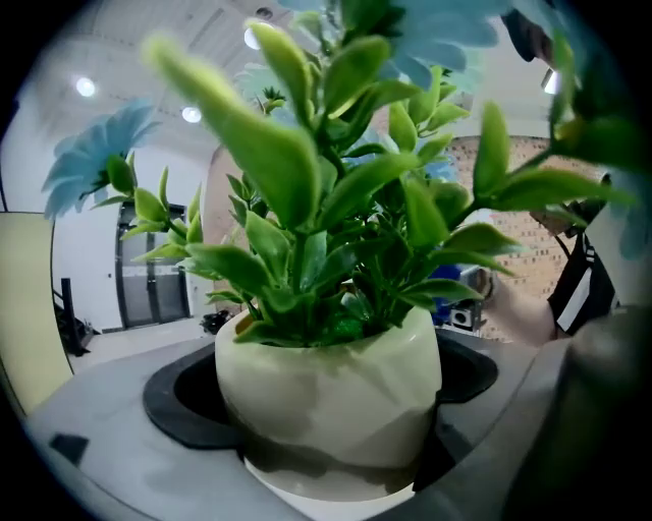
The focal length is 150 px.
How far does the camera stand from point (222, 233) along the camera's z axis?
312.3 centimetres

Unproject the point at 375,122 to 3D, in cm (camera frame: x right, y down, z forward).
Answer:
(55.4, -164.6, 145.4)

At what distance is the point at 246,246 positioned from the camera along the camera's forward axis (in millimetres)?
2595

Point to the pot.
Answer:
(328, 392)

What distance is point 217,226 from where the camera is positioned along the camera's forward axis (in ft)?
10.769

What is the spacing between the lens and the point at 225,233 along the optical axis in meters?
3.035

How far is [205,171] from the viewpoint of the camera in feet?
12.509

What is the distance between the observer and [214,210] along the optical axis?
3422mm

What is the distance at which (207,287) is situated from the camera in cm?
328.0

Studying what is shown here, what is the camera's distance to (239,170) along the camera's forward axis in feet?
9.303
